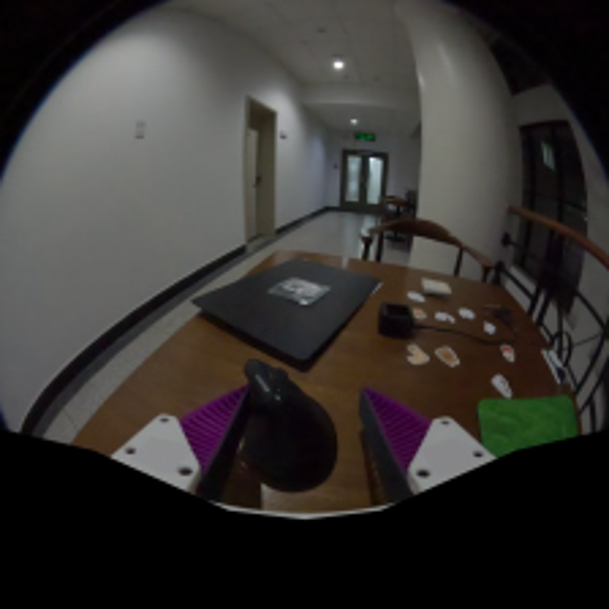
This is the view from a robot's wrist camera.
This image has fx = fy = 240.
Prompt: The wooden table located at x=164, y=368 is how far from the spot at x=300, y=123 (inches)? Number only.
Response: 186.9

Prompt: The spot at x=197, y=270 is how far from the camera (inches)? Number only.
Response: 83.7

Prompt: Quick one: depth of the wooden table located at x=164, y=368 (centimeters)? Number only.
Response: 25.2

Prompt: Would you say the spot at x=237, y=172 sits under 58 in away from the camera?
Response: No.

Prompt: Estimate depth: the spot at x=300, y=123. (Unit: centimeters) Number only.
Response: 350.9

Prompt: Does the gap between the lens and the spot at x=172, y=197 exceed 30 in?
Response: Yes.

